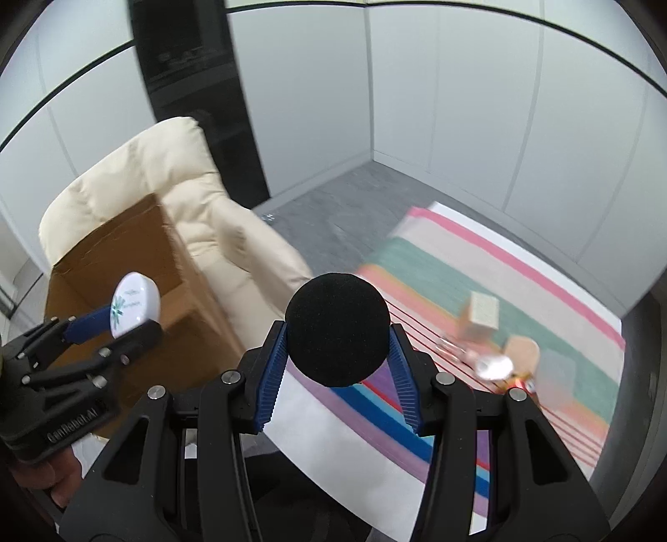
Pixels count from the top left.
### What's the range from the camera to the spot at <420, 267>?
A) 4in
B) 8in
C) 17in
C

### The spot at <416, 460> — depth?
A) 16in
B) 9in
B

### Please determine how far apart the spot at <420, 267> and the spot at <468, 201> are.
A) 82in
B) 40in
B

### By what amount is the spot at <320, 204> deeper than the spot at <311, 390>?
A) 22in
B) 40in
B

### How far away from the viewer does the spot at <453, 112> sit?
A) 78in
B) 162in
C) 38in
C

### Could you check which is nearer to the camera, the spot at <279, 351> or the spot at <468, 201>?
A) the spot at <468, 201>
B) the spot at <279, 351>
B

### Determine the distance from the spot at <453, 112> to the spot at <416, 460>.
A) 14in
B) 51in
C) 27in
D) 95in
B

